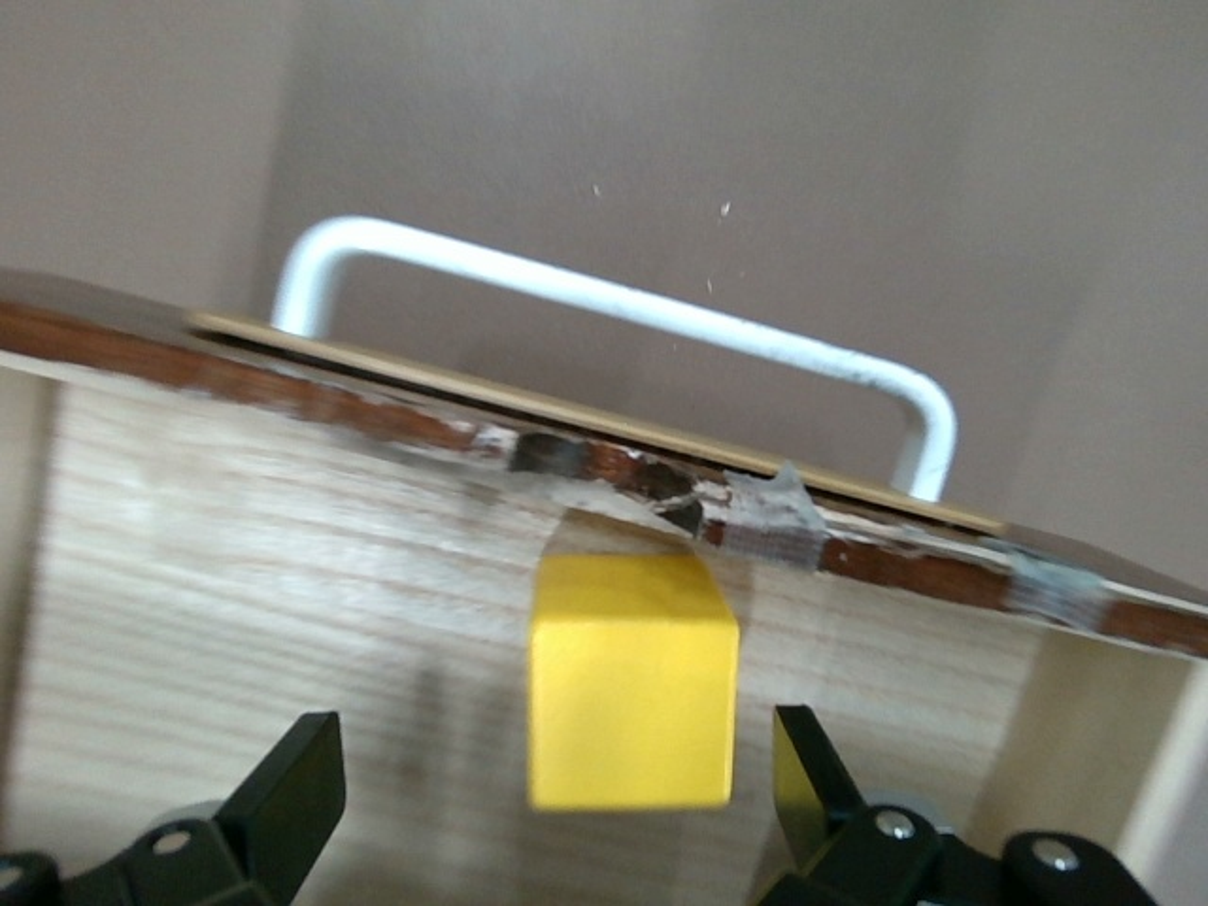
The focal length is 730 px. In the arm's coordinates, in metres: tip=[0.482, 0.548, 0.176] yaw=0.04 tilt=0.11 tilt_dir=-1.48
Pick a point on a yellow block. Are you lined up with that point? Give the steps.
Yellow block: pixel (631, 680)
Where the gripper would land: (560, 721)
Error right in the picture ≈ 0.016 m
Error up in the picture ≈ 0.016 m
Picture right, in the arm's axes = (cos(yaw), sin(yaw)) = (cos(0.04), sin(0.04)) = (0.999, 0.040)
Picture up, in the arm's axes = (-sin(yaw), cos(yaw)) = (-0.040, 0.999)
Move = error right × picture right + error up × picture up = 0.016 × (0.999, 0.040) + 0.016 × (-0.040, 0.999) = (0.015, 0.017) m
New position = tip + move = (0.482, 0.548) + (0.015, 0.017) = (0.497, 0.565) m
Distance to move = √(0.015² + 0.017²) = 0.023 m
Lined up (within 0.02 m)? 0.023 ≥ 0.02, so no
